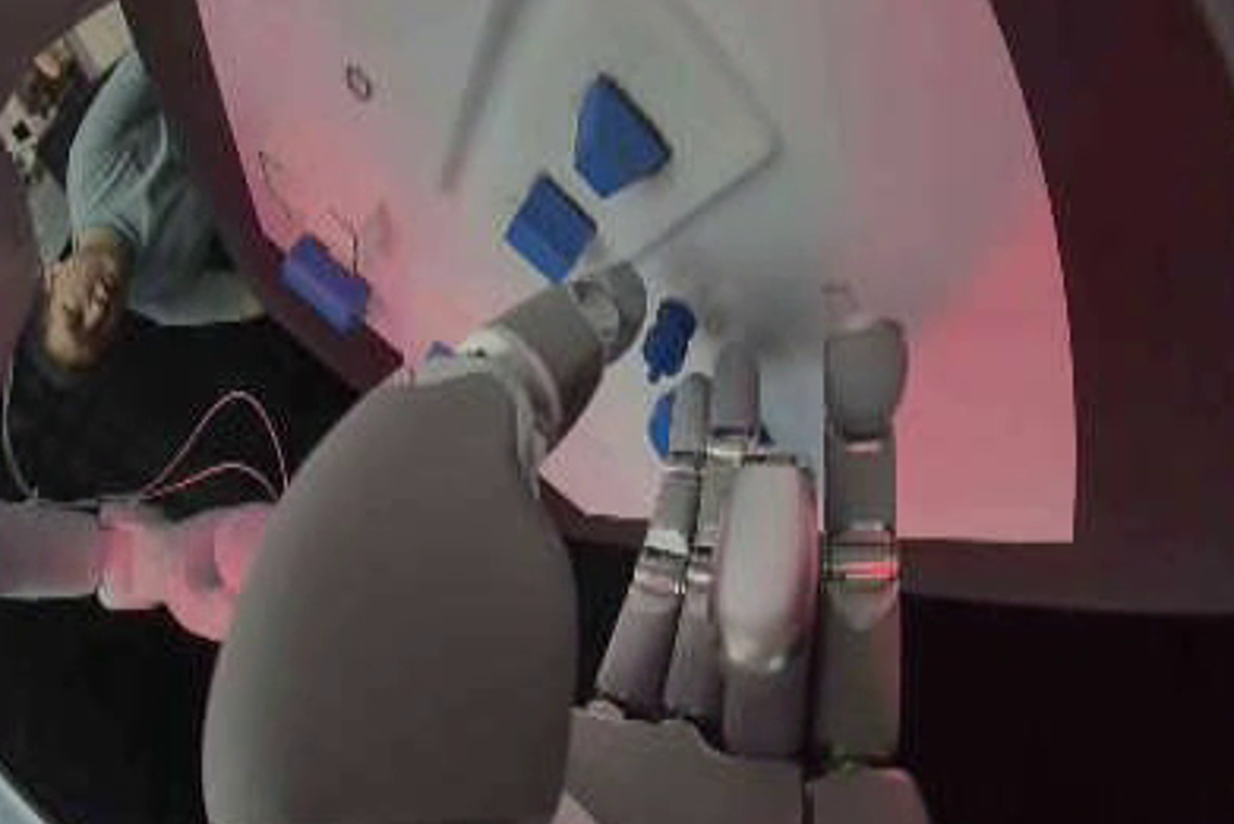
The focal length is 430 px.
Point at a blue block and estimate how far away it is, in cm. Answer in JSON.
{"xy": [617, 143], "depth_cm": 8.5}
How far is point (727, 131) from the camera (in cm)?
8.0
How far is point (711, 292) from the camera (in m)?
0.13
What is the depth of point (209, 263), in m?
0.83
